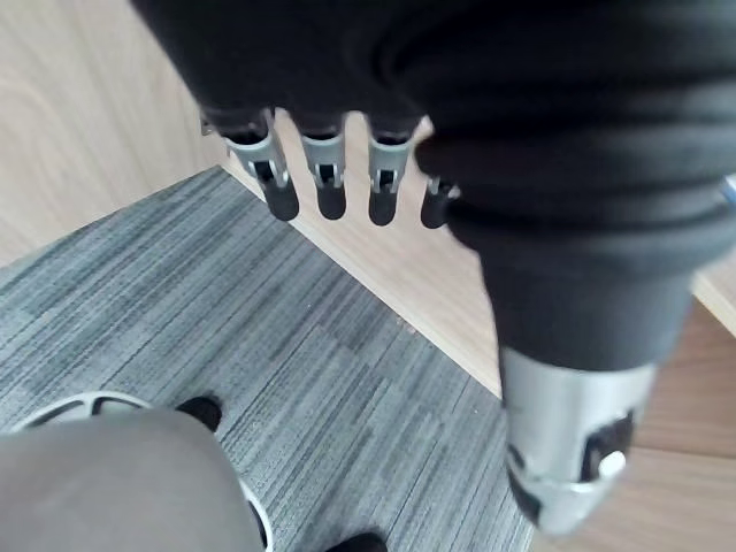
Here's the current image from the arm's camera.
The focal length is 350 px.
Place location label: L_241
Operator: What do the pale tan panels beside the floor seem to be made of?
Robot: Wood or wood-look board
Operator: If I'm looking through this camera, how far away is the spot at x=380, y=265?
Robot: 63.7 cm.
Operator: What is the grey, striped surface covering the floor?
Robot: Carpet
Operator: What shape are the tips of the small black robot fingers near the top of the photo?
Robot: The tips of the small black fingers are rounded.
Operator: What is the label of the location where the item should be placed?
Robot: The item should be placed at the location labelled L_241.
